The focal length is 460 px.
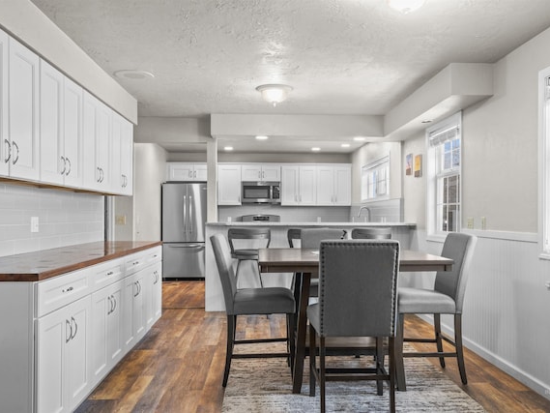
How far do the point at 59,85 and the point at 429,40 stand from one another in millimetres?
2496

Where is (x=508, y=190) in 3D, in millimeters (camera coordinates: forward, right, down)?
(3376, 1713, -120)

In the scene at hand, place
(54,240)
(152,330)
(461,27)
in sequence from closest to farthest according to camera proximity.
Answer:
1. (461,27)
2. (54,240)
3. (152,330)

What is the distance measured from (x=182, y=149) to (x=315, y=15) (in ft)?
18.8

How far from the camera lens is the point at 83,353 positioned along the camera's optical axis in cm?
260

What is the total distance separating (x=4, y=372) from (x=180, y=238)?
5.78 metres

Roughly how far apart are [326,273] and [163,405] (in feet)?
4.11

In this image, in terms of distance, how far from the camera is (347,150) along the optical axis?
27.9ft

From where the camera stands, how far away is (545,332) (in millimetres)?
2897

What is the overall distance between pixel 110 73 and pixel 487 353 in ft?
12.5

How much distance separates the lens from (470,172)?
3982 mm

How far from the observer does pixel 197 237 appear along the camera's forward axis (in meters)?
7.81

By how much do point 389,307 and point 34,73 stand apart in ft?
7.91

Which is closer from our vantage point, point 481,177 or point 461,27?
point 461,27

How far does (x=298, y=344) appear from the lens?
2928 mm

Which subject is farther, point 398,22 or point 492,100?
point 492,100

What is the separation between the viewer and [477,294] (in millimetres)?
3804

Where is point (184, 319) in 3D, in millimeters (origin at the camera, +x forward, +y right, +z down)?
(4981, -969, 1208)

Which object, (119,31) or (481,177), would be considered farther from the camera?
(481,177)

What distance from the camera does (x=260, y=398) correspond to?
9.34ft

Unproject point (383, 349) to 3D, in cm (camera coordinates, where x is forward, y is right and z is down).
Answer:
(286, 67, 88)

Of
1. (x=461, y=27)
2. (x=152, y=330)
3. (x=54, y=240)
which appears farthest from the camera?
(x=152, y=330)

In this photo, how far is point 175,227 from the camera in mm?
7828
